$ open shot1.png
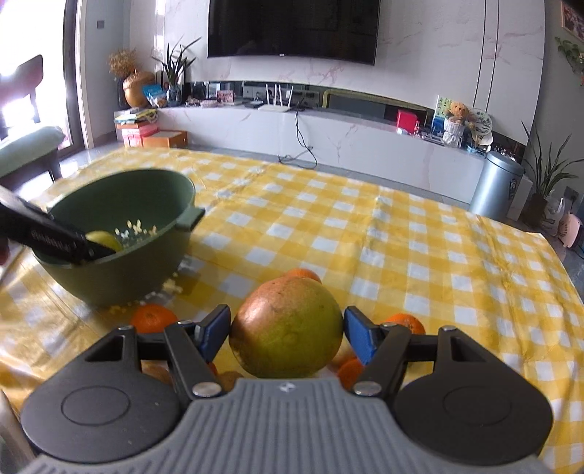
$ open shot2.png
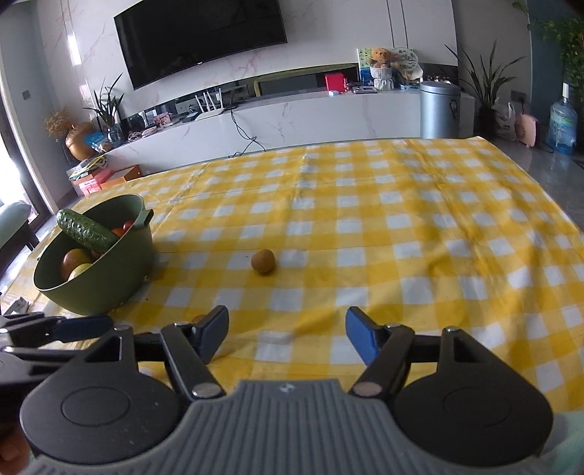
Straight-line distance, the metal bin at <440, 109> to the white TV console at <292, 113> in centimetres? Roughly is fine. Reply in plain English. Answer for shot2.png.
Roughly 89 cm.

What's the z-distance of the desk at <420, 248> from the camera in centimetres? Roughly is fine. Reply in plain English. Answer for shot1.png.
Roughly 35 cm from the viewpoint.

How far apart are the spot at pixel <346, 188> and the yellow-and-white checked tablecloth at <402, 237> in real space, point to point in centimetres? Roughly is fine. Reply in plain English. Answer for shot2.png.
Straight line: 14 cm.

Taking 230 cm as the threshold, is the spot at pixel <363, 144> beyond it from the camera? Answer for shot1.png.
no

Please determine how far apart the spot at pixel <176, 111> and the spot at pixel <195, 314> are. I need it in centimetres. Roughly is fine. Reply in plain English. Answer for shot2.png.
Straight line: 211 cm.

